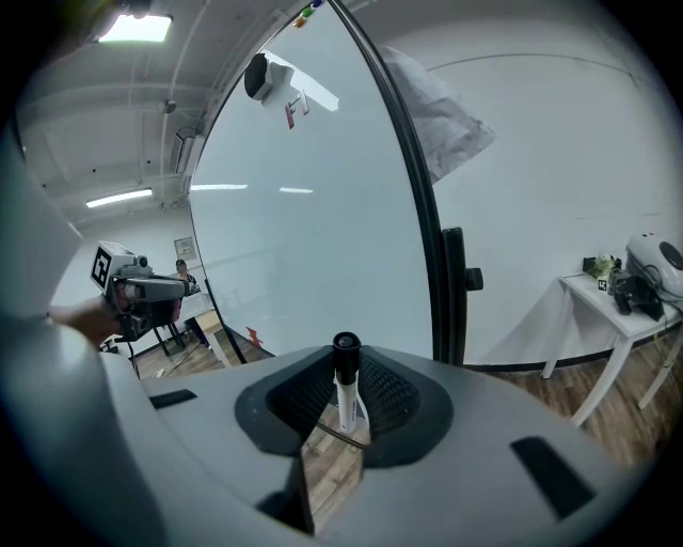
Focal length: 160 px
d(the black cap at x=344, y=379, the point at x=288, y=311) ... 11.1 inches.
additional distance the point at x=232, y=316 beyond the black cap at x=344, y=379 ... 23.5 inches.
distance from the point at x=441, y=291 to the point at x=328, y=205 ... 7.2 inches.
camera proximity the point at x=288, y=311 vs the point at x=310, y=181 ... The point at x=310, y=181.
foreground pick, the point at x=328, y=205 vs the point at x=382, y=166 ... The point at x=382, y=166.
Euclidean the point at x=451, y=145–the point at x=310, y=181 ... 7.8 inches.
